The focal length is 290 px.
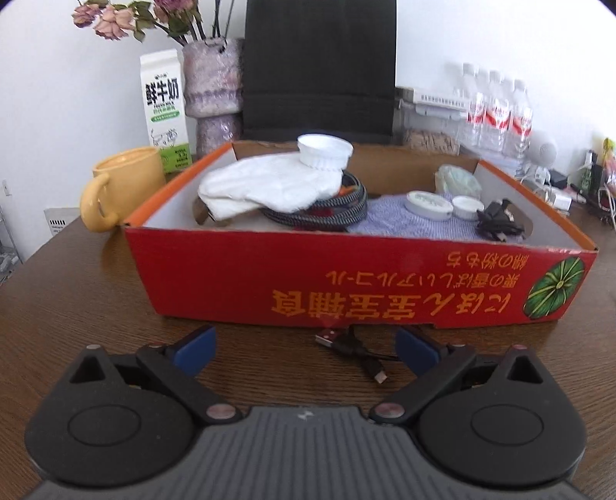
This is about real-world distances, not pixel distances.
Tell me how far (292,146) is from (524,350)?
0.315m

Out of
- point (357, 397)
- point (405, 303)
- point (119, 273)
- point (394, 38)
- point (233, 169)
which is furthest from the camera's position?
point (394, 38)

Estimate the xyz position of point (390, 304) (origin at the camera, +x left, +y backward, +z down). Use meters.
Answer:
(-0.048, -0.158, 0.027)

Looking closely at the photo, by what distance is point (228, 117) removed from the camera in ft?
1.531

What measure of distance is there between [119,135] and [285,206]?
71.5cm

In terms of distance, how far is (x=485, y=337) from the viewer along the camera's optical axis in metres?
0.165

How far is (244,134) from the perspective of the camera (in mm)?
472

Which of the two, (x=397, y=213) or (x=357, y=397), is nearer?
(x=357, y=397)

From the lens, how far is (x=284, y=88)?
0.419 meters

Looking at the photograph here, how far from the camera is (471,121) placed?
438 millimetres

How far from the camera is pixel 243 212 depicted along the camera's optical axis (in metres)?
0.171

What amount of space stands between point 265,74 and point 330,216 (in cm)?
36.9

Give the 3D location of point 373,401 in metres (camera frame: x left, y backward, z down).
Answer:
(-0.035, -0.135, 0.076)

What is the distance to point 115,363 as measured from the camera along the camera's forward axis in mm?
78

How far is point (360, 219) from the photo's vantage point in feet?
0.640

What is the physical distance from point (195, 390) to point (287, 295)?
0.094 metres

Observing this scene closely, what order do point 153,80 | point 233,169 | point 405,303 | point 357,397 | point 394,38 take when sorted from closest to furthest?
1. point 357,397
2. point 405,303
3. point 233,169
4. point 394,38
5. point 153,80

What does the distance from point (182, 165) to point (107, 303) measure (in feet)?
1.166

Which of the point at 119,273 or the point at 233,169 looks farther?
the point at 119,273

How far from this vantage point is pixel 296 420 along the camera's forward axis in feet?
0.183

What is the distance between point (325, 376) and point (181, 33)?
1.846ft

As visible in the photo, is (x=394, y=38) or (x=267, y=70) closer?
(x=394, y=38)

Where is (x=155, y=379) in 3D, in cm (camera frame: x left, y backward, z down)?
(4.5, -7.2, 3.6)
